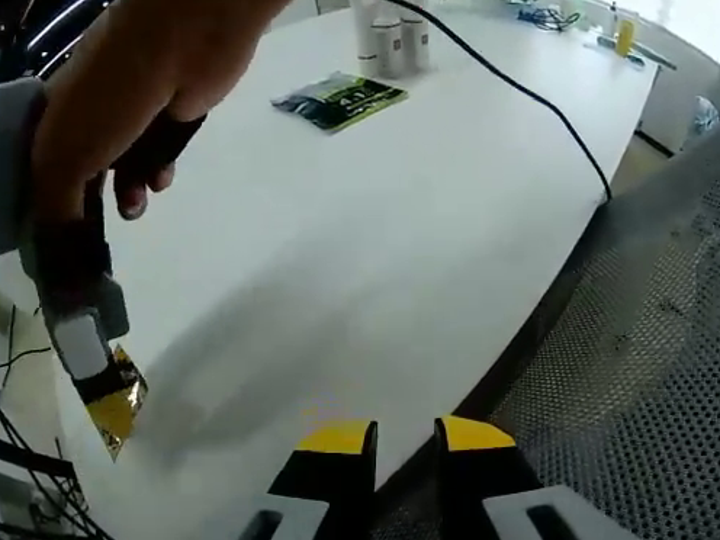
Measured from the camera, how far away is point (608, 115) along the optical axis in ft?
0.893

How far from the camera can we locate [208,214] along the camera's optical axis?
262 mm

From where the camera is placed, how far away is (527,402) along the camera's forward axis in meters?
0.131

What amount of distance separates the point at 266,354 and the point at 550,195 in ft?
0.784

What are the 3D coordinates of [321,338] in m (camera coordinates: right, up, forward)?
(-0.023, -0.040, 0.176)

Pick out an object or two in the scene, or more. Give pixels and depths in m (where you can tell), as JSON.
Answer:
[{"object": "green sachet", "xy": [340, 97], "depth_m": 0.336}, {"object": "gold packet", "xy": [113, 410]}, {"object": "mesh chair", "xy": [706, 349]}, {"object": "black cable", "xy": [514, 83]}]

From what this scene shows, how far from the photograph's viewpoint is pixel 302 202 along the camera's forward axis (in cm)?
24.3

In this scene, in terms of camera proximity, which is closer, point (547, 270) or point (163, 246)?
point (547, 270)

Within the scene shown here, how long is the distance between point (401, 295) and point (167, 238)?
0.765 ft

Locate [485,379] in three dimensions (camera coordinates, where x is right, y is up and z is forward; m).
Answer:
(0.066, -0.059, 0.146)

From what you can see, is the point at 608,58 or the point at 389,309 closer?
the point at 389,309

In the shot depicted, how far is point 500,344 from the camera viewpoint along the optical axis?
0.154 meters

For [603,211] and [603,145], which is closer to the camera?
[603,211]

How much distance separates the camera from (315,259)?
0.209 m

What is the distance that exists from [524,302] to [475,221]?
6.9 centimetres

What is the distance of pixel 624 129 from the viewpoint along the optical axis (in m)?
0.251

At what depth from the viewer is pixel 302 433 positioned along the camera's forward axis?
147 millimetres

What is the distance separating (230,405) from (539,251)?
22.3 centimetres
